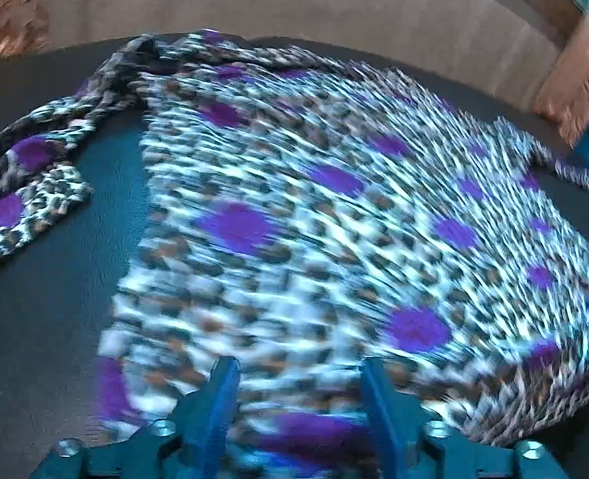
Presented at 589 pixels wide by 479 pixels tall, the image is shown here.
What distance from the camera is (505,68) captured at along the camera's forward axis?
0.749 metres

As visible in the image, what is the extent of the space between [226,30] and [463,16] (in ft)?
1.867

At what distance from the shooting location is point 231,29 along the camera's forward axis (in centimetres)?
58.0

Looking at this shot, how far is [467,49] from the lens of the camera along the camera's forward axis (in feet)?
2.291

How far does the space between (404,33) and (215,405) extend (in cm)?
83.2

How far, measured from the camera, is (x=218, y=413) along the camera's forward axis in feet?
0.253

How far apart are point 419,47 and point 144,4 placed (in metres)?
0.625

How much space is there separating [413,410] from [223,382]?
54 millimetres

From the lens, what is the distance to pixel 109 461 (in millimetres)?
56

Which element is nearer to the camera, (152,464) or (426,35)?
(152,464)

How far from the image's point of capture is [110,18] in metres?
0.478

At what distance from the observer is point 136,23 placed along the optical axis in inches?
19.98

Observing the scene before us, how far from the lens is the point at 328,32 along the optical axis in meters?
0.629

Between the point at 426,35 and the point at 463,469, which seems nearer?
the point at 463,469

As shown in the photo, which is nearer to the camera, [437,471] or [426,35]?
[437,471]

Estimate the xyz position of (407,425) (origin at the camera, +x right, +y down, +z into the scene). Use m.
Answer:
(0.028, 0.045, 0.070)

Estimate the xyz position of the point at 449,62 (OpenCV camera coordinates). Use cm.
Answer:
(40.3, -47.7, 72.5)

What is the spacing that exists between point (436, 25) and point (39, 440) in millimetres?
937

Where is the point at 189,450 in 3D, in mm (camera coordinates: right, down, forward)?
(-24, 47, 61)

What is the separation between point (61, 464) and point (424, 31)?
0.897 meters

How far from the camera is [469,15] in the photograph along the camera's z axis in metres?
0.616
